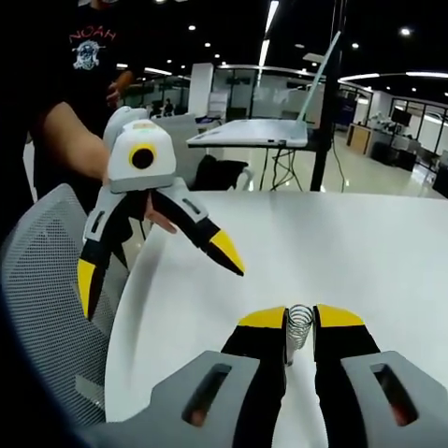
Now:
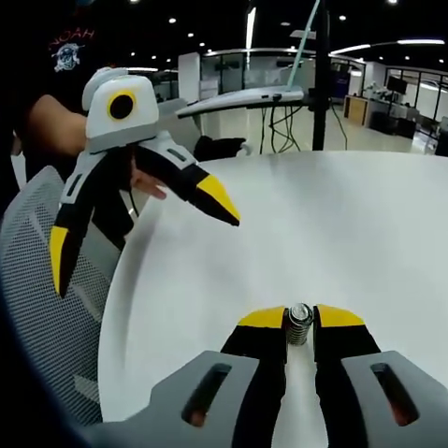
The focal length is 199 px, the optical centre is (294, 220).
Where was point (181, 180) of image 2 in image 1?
[196, 231]
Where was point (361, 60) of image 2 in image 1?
[369, 88]
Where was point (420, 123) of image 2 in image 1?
[420, 156]
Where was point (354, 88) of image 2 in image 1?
[359, 116]
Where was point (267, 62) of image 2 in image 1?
[277, 81]
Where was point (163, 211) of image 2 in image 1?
[170, 237]
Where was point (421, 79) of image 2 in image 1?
[425, 112]
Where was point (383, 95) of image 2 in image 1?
[387, 126]
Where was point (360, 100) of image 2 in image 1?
[364, 129]
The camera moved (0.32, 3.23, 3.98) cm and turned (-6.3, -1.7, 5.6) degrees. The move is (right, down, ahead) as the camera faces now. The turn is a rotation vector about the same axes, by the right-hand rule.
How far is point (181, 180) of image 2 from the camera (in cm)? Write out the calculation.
Match in image 1: (196, 231)
Lens distortion: too large to triangulate
Depth ≈ 14.5 cm
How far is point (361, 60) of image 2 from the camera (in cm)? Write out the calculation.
Match in image 1: (369, 88)
Lens distortion: too large to triangulate
Depth ≈ 445.9 cm
